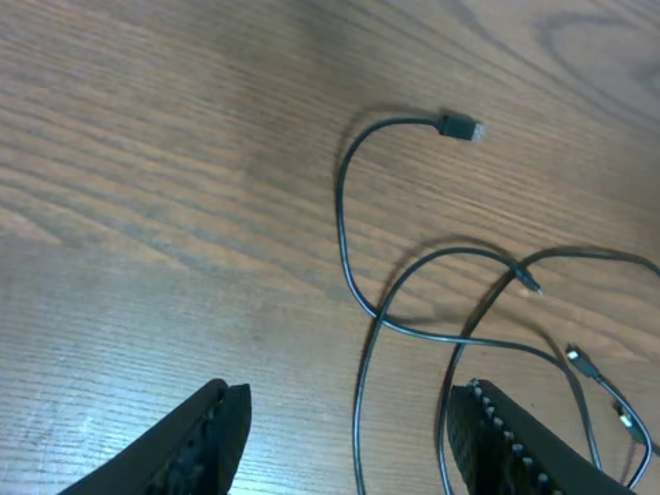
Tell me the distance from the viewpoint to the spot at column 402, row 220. 32 centimeters
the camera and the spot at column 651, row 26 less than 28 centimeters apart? no
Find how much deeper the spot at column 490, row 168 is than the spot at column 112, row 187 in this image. 6 centimeters
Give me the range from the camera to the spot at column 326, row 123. 31 centimeters
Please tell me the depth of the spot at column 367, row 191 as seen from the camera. 31 centimeters
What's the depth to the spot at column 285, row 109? 30 centimeters
